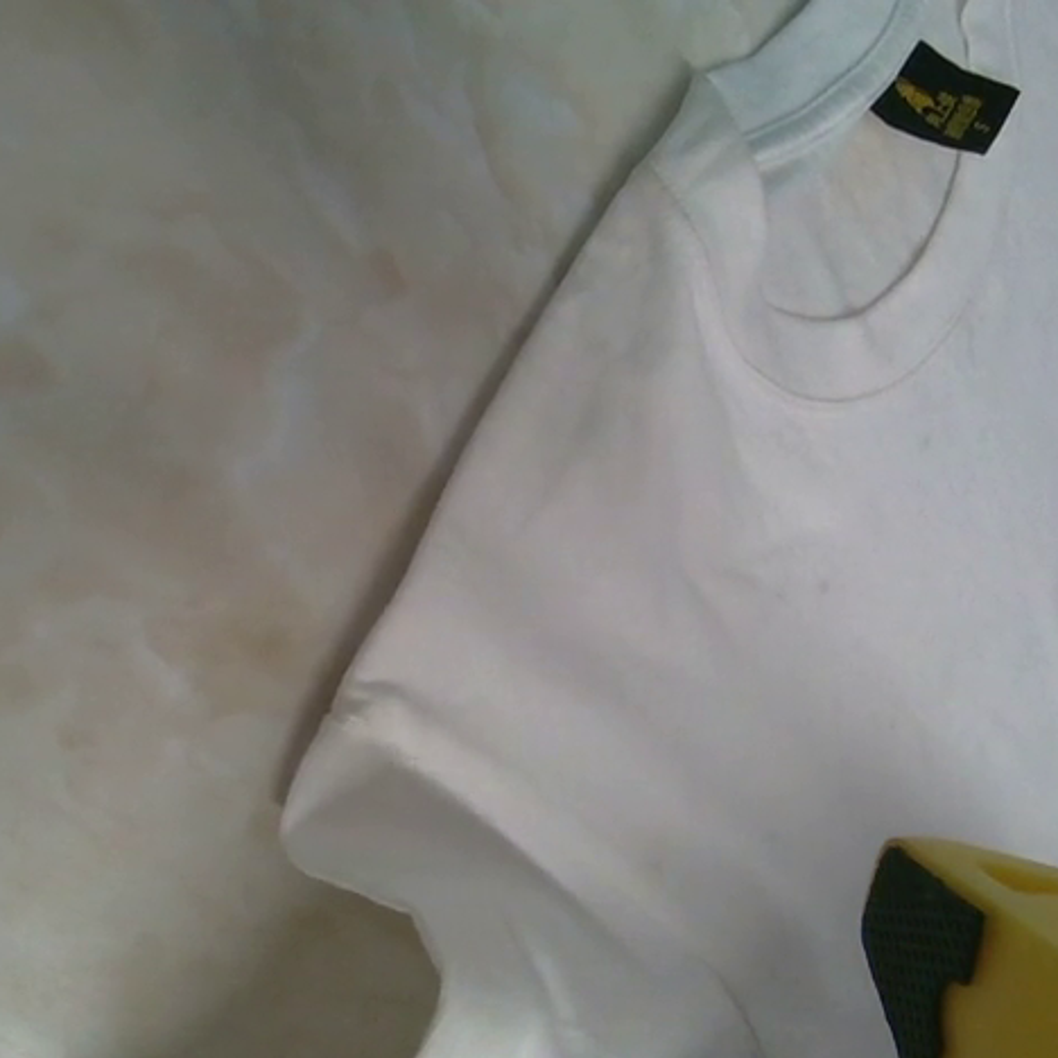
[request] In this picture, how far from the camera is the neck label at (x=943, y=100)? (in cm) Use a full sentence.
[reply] The camera is separated from the neck label at (x=943, y=100) by 27.1 cm.
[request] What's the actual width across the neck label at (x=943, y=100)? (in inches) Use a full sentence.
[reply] The estimated width of the neck label at (x=943, y=100) is 1.0 in.
